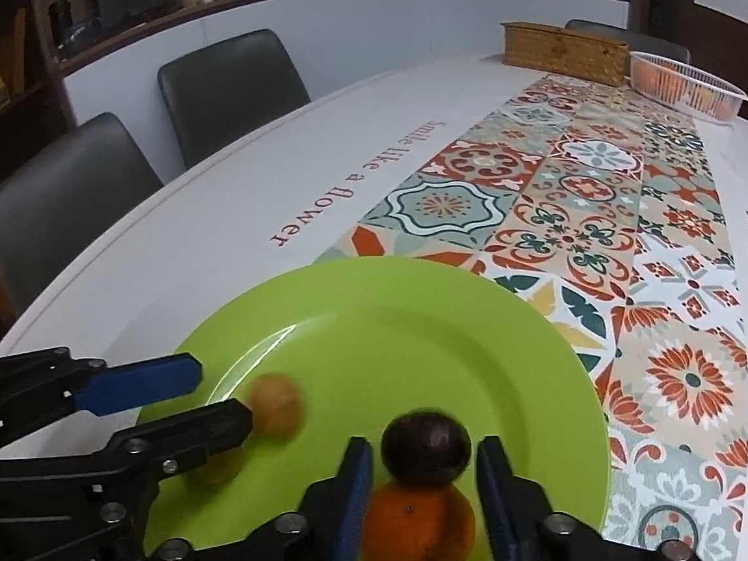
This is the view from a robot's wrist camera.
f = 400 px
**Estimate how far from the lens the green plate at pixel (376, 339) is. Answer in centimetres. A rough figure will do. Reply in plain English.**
The range from the camera to the green plate at pixel (376, 339) is 21 centimetres.

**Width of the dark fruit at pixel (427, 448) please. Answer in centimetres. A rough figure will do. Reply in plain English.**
The breadth of the dark fruit at pixel (427, 448) is about 3 centimetres.

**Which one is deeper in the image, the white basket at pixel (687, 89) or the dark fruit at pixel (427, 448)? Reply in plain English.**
In this photo, of the dark fruit at pixel (427, 448) and the white basket at pixel (687, 89), the more distant one is the white basket.

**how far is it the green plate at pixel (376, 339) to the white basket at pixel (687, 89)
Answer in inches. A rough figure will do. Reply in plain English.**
The real-world distance between the green plate at pixel (376, 339) and the white basket at pixel (687, 89) is approximately 29 inches.

